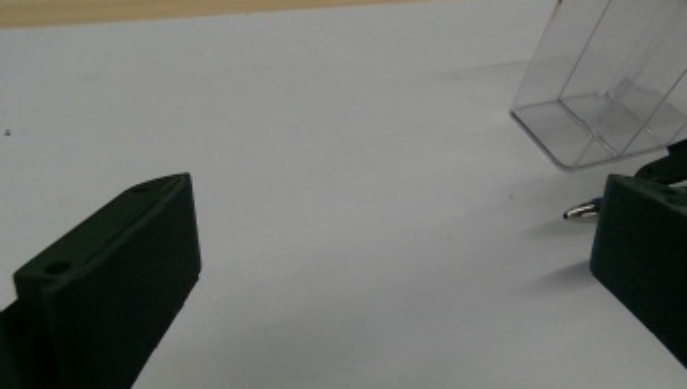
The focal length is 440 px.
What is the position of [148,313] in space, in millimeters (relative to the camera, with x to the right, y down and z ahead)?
(-34, 21, 80)

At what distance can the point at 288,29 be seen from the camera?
1.056 feet

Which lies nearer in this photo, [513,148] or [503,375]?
[503,375]

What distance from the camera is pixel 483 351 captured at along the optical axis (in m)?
0.173

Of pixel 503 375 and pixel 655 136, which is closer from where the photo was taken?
pixel 503 375

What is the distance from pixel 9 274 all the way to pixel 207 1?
0.907 ft

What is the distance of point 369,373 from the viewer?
164mm

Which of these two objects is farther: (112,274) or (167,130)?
(167,130)

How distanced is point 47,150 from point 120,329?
19.3cm

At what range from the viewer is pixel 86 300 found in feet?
0.213

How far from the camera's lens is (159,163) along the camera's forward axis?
8.89 inches

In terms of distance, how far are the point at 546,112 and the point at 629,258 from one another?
19.2cm

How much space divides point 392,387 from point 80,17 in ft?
1.153

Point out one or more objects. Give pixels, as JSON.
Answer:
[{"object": "pen", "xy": [590, 211]}, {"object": "clear box", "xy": [647, 57]}]

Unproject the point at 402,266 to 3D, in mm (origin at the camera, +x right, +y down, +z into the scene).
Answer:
(26, 32, 196)

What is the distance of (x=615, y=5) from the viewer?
19.1 centimetres

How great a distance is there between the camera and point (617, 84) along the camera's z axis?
8.09 inches

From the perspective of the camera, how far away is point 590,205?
21.3 centimetres
